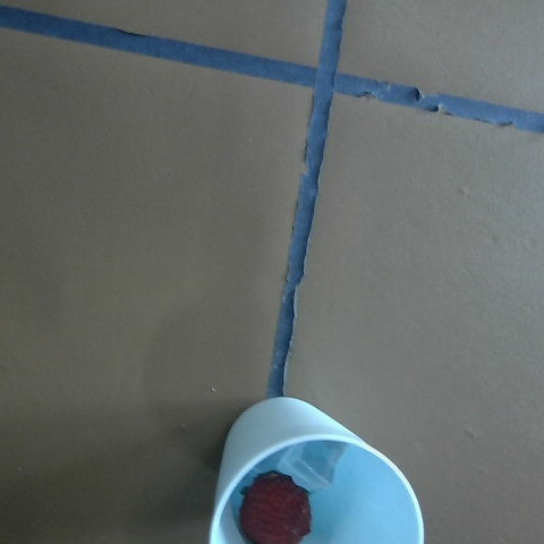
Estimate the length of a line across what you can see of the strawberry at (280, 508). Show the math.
Real span ≈ 3.2 cm
Edge pixels: (240, 508), (309, 508)
Apparent span = 309 - 240 = 69 px
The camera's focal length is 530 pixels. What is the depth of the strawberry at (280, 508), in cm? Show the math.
Distance = focal length * real span / apparent span = 530 * 3.2 / 69 = 24.6 cm
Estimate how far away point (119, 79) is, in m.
0.250
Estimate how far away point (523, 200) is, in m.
0.272
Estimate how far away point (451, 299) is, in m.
0.272
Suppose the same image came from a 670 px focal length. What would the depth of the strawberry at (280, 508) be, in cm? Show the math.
Distance = focal length * real span / apparent span = 670 * 3.2 / 69 = 31.1 cm
